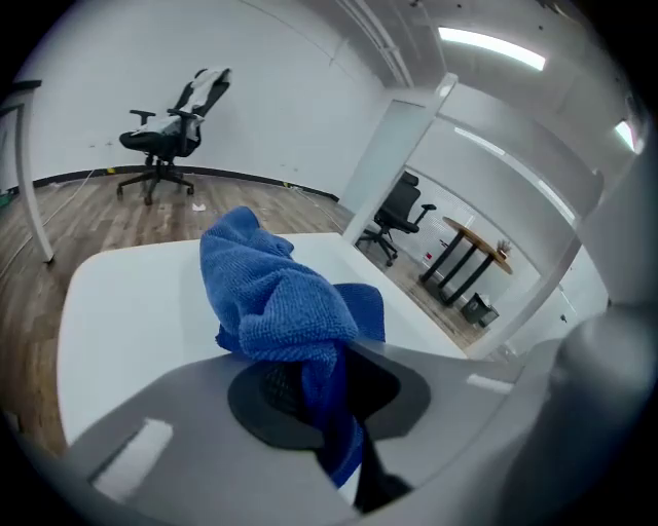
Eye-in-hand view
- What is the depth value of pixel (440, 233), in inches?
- Around 79.9 inches
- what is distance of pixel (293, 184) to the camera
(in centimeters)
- Around 240.3 centimeters
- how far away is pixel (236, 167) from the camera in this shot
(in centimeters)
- Around 171.7 centimeters
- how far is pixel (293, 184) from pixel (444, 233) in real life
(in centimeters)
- Around 252.9 centimeters
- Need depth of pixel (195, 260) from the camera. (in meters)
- Around 0.126 meters
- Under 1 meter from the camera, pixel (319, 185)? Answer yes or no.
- No
